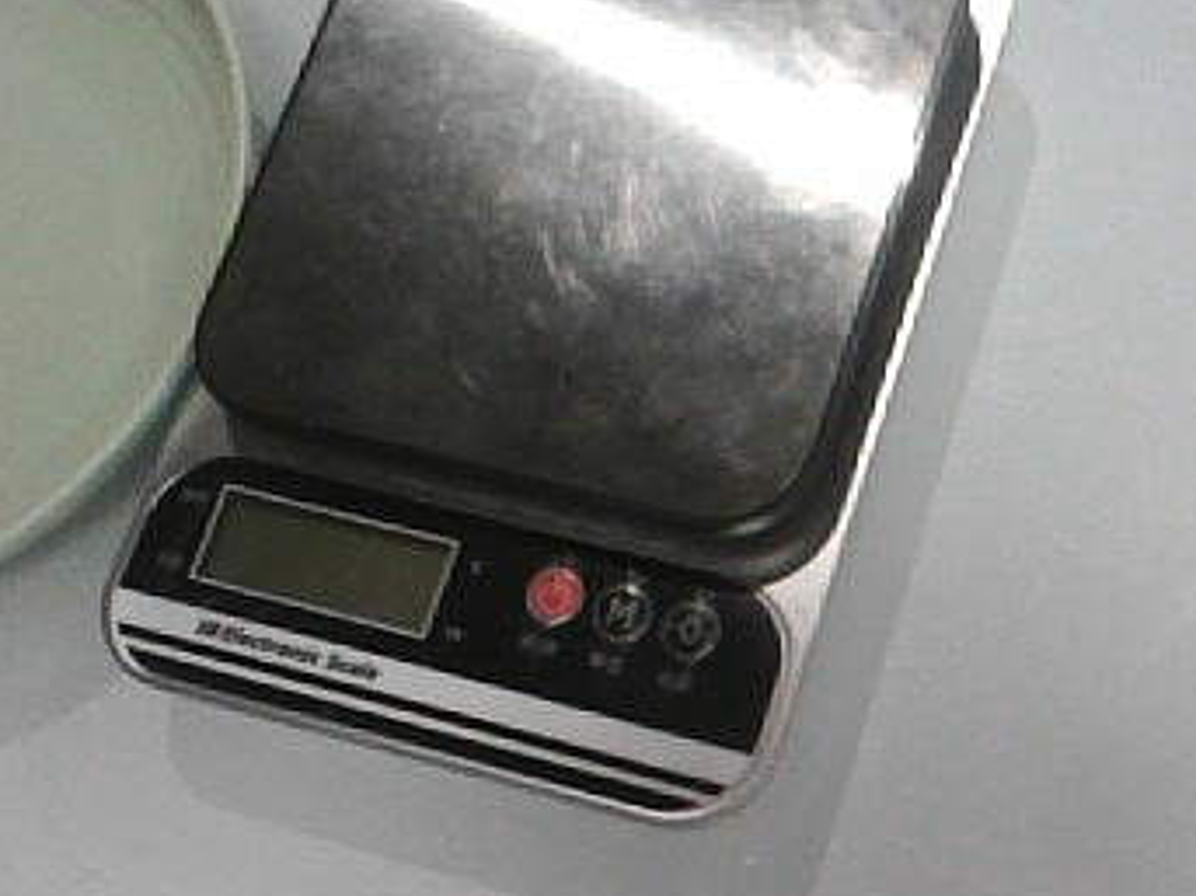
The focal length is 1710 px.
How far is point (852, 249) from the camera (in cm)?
33.7
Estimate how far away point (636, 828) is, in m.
0.350
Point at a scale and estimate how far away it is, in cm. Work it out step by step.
Position in the image: (570, 284)
Endpoints: (244, 205), (883, 406)
Size in the image = sqrt((883 - 244)^2 + (406 - 205)^2) = 670 px
True size: about 14.2 cm
Depth = focal length * true size / size in the image = 1710 * 14.2 / 670 = 36.2 cm
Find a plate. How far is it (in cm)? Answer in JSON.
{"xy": [19, 67], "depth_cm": 42.3}
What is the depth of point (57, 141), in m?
0.416
